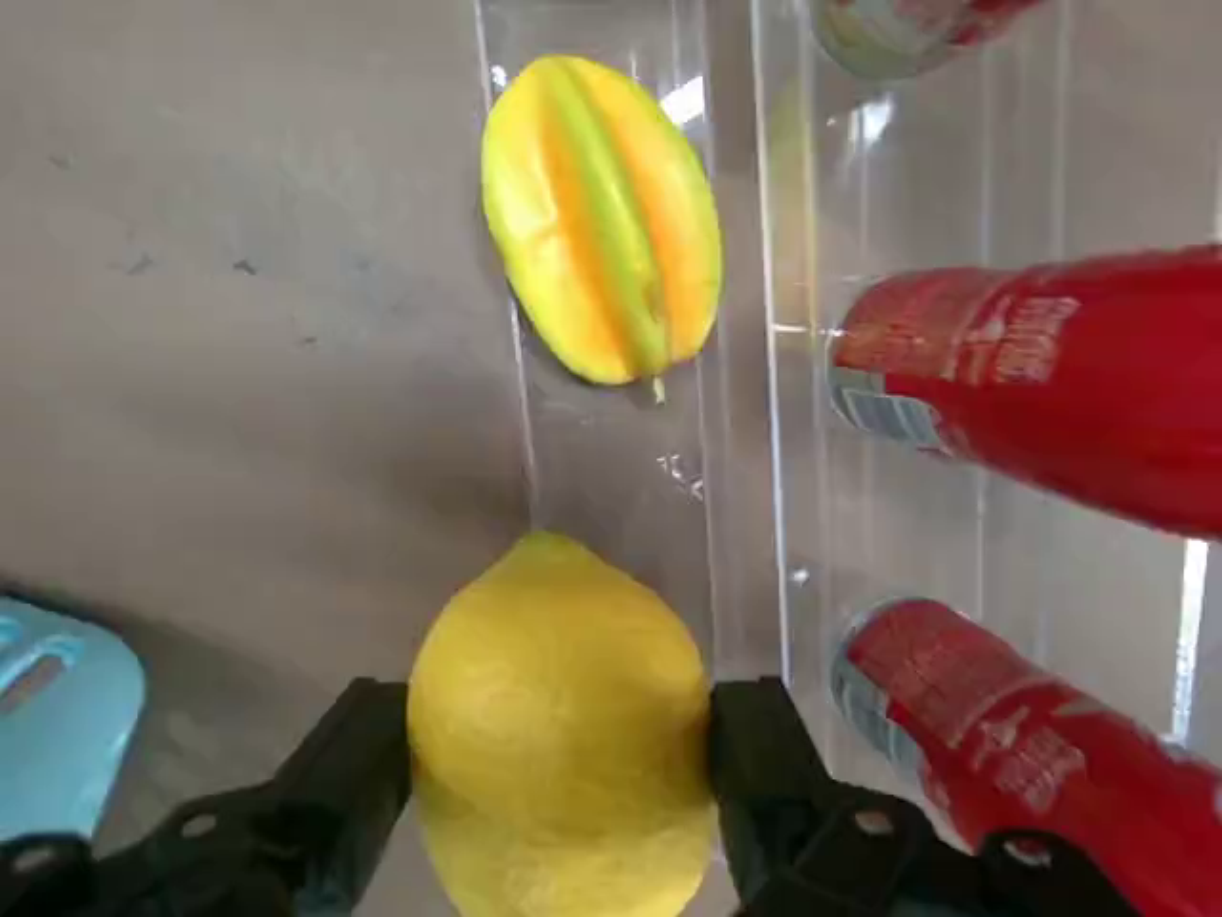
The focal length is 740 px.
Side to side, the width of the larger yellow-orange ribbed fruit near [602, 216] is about 7.0 centimeters.
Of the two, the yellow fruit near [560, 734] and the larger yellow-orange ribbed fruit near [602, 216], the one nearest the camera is the yellow fruit.
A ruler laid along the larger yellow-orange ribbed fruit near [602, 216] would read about 10.2 centimeters.
